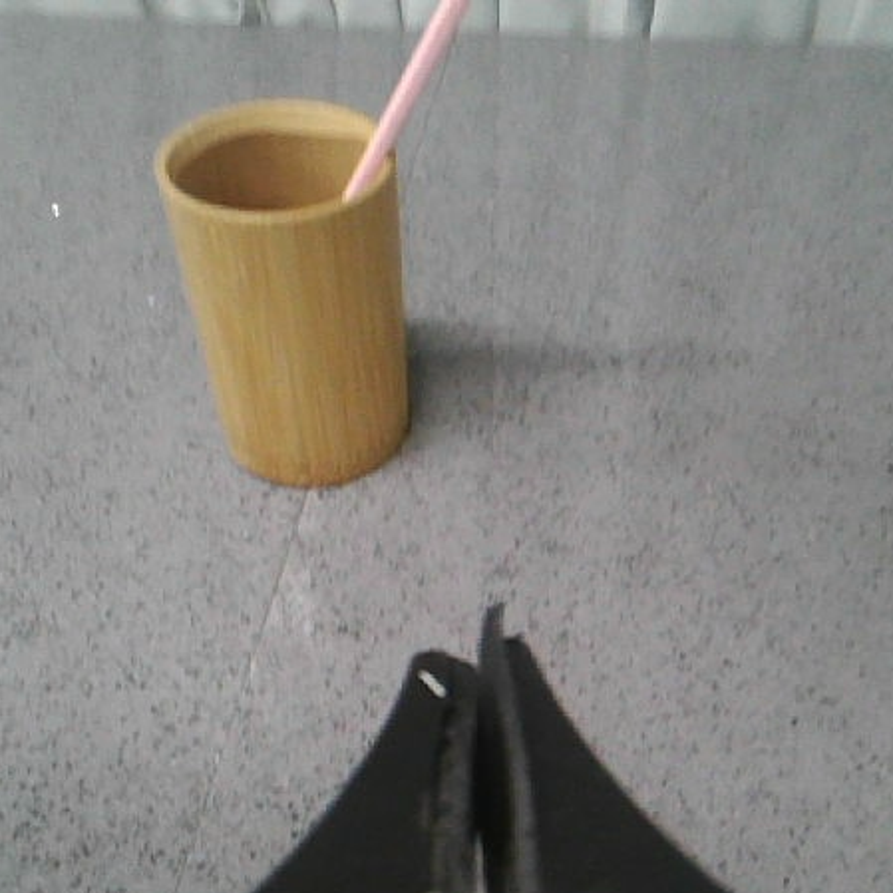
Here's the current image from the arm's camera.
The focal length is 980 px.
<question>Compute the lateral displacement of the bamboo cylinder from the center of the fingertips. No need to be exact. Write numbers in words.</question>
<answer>Left by six centimetres.</answer>
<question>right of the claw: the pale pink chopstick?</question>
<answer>No.</answer>
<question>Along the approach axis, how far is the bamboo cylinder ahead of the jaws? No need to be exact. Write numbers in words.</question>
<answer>Twenty-two centimetres.</answer>
